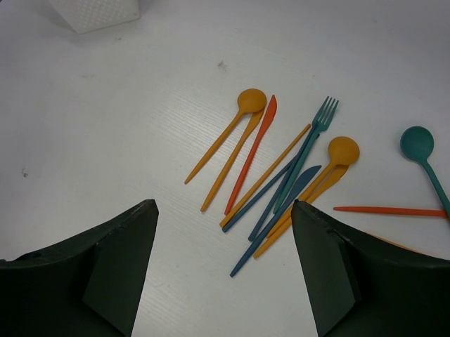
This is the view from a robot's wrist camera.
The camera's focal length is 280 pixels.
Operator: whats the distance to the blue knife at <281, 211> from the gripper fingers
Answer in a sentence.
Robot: The gap from the gripper tips to the blue knife at <281, 211> is around 22.9cm.
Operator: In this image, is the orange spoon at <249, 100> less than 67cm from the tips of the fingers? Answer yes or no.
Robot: yes
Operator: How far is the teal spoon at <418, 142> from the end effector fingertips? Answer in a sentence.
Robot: From the end effector fingertips to the teal spoon at <418, 142> it is 32.8cm.
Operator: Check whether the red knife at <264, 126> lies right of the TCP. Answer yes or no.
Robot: yes
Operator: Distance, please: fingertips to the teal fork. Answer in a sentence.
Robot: Measured at the fingertips, my distance to the teal fork is 29.2cm.
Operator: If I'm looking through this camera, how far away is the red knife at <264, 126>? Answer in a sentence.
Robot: The red knife at <264, 126> appears at a camera distance of 39.6cm.
